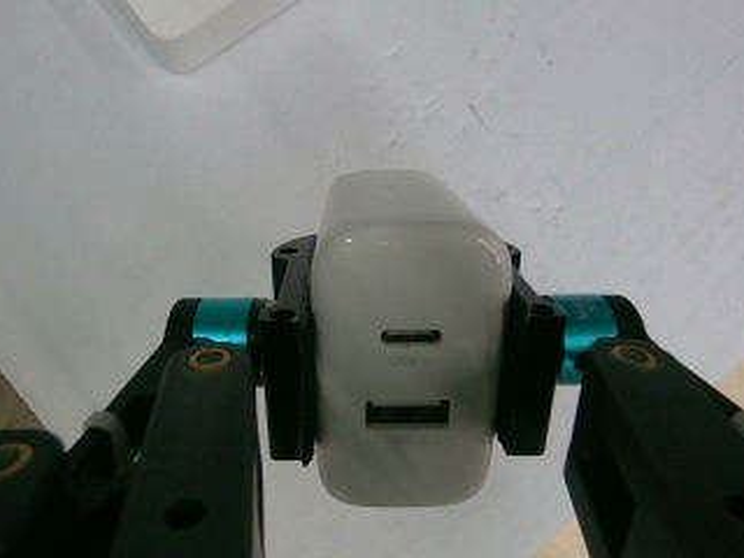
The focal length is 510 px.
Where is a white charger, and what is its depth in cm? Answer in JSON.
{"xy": [412, 268], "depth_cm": 8.4}
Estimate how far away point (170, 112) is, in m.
0.223
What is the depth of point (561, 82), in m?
0.249
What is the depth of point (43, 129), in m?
0.215
